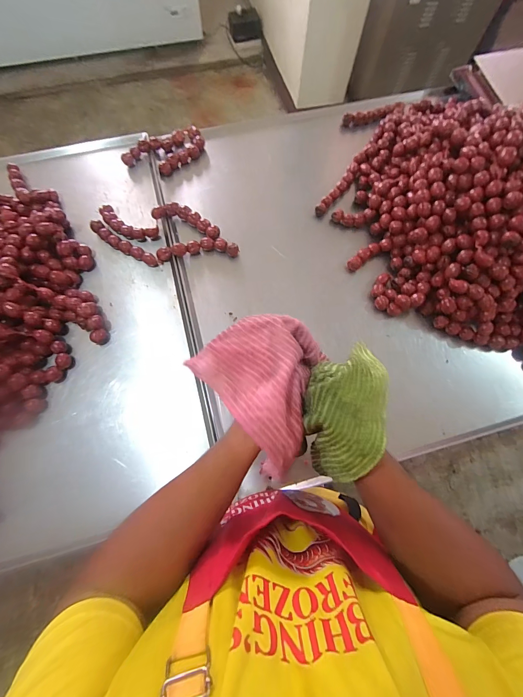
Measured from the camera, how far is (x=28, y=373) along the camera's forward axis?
2.284 ft

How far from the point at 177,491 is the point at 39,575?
4.382 feet

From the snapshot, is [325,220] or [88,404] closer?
[88,404]

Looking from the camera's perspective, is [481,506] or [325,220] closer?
[325,220]

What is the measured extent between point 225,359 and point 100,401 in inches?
19.52

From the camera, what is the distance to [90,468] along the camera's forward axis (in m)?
0.67

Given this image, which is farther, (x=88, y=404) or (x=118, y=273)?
(x=118, y=273)

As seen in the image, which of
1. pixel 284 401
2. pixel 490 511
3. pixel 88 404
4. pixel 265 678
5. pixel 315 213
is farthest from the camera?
pixel 490 511

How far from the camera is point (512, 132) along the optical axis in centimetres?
71.0

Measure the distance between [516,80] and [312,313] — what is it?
1.06 m

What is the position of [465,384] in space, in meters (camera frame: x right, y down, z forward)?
(0.520, 0.091, 0.781)

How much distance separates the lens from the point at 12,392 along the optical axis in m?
0.69

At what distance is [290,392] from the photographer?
336 millimetres

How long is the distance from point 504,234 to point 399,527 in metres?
0.69

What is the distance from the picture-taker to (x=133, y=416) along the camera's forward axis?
0.71 m

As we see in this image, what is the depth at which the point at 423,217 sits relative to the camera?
779 millimetres

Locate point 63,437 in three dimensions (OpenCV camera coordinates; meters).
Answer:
(-0.446, 0.201, 0.691)

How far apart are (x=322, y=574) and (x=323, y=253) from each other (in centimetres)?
78.2

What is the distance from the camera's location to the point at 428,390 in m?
0.78

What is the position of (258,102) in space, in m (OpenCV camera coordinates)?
(-0.026, -1.846, 2.301)

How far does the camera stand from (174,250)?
0.82m

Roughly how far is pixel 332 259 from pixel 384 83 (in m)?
1.77

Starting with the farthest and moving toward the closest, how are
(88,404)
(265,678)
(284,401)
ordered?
1. (88,404)
2. (284,401)
3. (265,678)
